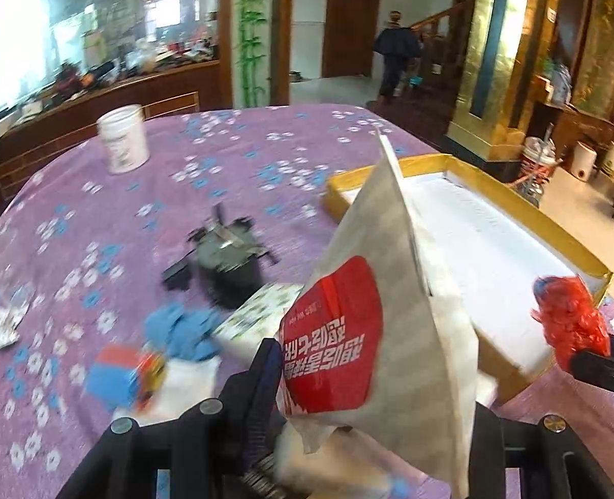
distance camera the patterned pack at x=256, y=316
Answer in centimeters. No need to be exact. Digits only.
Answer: 23
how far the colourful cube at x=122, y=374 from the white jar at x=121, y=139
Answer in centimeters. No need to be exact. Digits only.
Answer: 44
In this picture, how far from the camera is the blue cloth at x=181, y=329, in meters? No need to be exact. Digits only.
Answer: 0.21
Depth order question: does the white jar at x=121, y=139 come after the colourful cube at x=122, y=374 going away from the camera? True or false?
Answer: True
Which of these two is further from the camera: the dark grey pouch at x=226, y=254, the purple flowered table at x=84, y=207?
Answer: purple flowered table
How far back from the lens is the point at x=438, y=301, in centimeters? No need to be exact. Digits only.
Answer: 6
